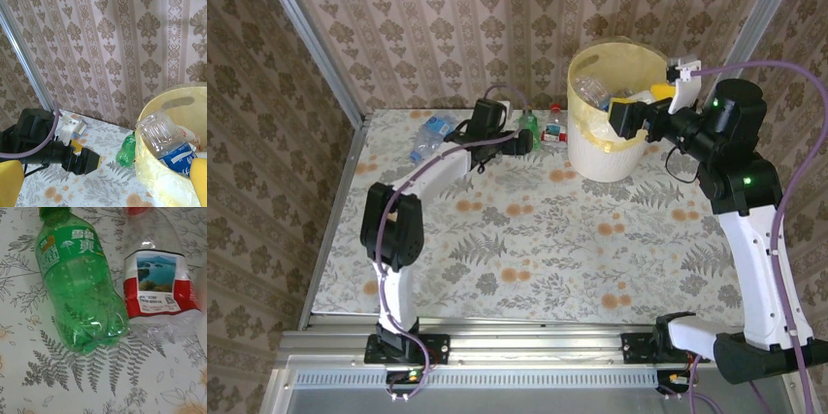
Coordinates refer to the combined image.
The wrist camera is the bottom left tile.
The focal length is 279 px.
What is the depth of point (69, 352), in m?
0.261
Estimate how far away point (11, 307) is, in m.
0.264
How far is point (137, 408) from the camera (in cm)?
25.6
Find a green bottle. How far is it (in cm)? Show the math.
Pixel: (77, 286)
Endpoints: (43, 279), (105, 257)
Apparent size = √((105 - 43)² + (279 - 257)²) = 66 px
Physical size ≈ 5.6 cm
Depth = focal length × physical size / apparent size = 279 × 5.6 / 66 = 23.7 cm
